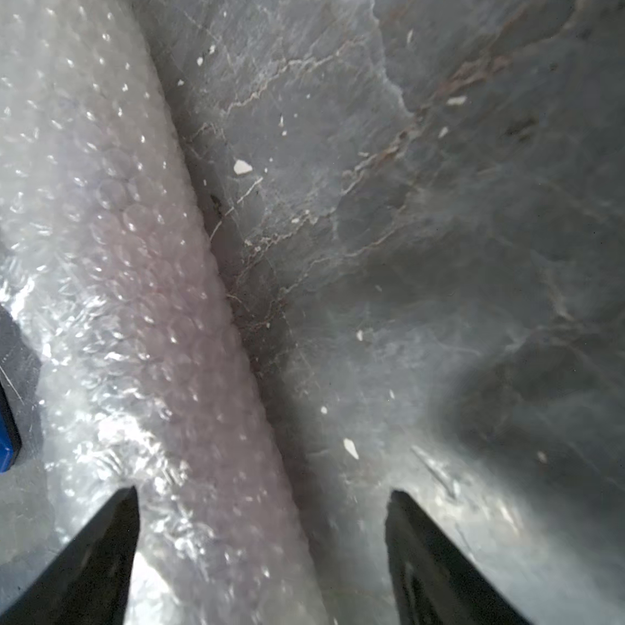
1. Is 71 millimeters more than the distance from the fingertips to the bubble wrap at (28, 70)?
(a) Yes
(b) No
b
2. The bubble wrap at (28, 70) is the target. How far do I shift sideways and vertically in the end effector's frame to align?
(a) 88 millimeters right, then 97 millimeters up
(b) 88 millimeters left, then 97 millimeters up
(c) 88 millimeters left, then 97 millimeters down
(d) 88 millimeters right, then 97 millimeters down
b
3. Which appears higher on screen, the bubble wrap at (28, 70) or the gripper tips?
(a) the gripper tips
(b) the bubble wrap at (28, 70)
b
